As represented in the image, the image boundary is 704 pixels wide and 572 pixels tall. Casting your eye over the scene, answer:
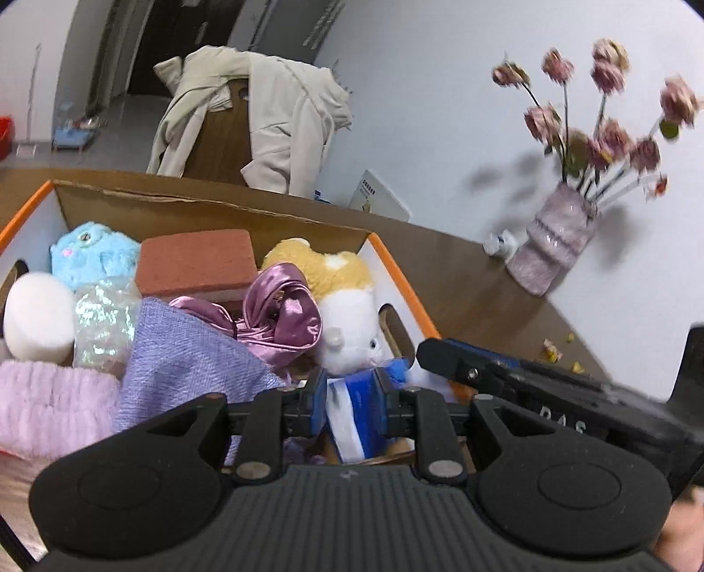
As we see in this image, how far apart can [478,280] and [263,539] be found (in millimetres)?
579

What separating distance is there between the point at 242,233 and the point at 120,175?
10.42 inches

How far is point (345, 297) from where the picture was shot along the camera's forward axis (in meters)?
0.271

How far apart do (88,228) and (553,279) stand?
2.784 feet

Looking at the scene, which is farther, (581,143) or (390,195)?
(390,195)

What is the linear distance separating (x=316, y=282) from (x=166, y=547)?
25.1 cm

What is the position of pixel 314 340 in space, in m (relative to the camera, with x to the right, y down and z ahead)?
(-0.025, 0.031, 0.221)

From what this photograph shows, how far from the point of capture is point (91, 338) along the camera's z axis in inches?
5.63

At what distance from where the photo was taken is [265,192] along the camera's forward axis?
471 millimetres

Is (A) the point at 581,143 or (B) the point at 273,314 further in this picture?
(A) the point at 581,143

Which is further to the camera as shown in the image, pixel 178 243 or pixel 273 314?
pixel 178 243

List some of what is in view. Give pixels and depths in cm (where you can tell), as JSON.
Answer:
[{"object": "brick-red block", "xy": [198, 264], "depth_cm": 23.5}, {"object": "blue plush", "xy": [93, 255], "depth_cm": 19.8}, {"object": "orange cardboard box", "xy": [401, 282], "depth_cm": 28.6}, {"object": "pink satin scrunchie", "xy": [282, 317], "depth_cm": 22.0}, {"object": "lilac cloth", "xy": [185, 370], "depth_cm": 15.0}, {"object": "white ball", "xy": [38, 317]}]

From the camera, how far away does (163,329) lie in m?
0.159

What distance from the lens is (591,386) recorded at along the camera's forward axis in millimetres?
147

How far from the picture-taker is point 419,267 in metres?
0.489

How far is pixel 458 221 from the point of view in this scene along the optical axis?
969mm

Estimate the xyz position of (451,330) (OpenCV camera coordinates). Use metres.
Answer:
(0.126, 0.045, 0.397)

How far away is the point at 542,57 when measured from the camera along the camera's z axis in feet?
2.122
